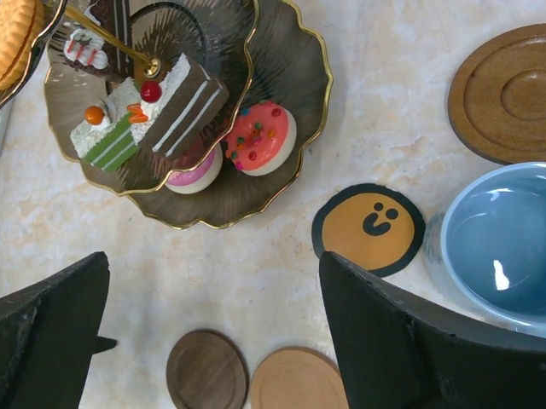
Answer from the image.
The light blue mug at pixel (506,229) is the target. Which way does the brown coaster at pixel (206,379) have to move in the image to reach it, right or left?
right
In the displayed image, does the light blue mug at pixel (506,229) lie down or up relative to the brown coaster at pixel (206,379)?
up
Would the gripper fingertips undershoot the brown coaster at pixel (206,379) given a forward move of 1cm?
yep
